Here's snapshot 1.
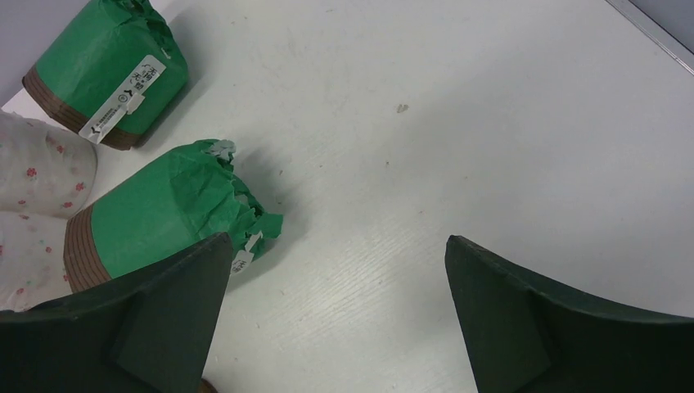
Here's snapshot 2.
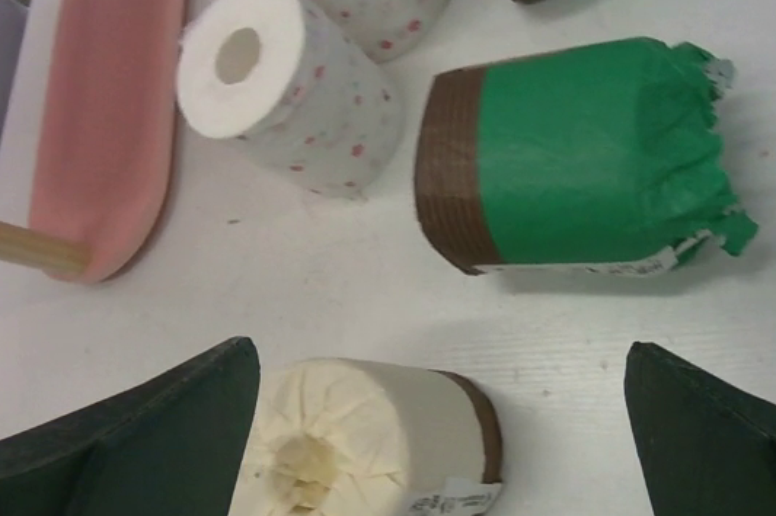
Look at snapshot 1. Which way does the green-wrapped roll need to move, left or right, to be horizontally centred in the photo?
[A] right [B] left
A
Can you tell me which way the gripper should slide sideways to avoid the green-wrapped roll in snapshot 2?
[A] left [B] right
A
